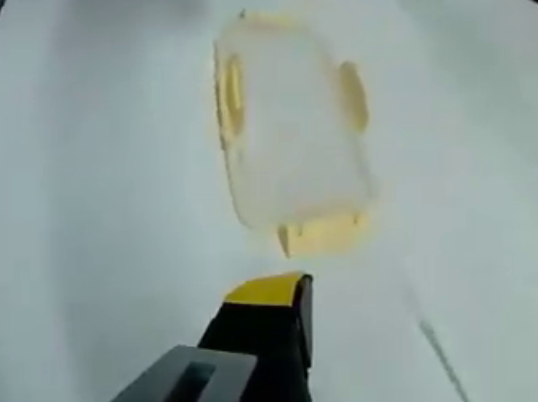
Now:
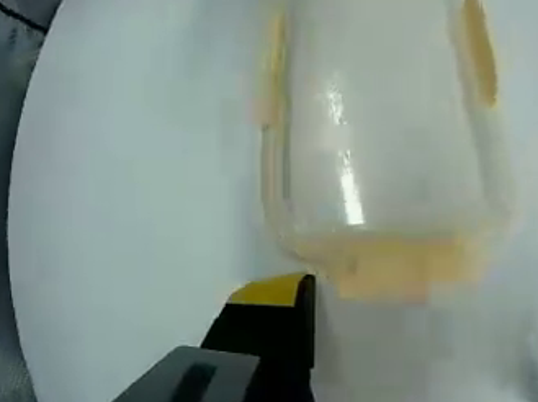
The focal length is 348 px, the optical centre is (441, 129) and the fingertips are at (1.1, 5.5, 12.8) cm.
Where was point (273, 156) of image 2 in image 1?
[235, 162]
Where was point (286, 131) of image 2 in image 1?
[242, 146]
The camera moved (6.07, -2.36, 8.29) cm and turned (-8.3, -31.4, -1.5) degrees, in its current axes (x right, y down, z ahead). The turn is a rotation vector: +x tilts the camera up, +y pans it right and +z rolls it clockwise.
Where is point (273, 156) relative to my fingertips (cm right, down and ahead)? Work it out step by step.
Same point in image 1: (235, 162)
Lens distortion: too large to triangulate
Depth by eye ≈ 14.4 cm
Right of the camera ≈ -7.6 cm
Down from the camera ≈ 1.2 cm
Offset = (right, down, depth) − fingertips = (-7.6, 1.2, 14.4) − (1.1, 5.5, 12.8) = (-8.7, -4.3, 1.6) cm
Between the fingers? no
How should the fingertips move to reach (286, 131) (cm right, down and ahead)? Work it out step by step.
Same point in image 1: (242, 146)
Lens distortion: too large to triangulate
Depth by eye ≈ 15.0 cm
Right of the camera ≈ -7.2 cm
Down from the camera ≈ 0.1 cm
Offset = (right, down, depth) − fingertips = (-7.2, 0.1, 15.0) − (1.1, 5.5, 12.8) = (-8.3, -5.4, 2.2) cm
Between the fingers? no
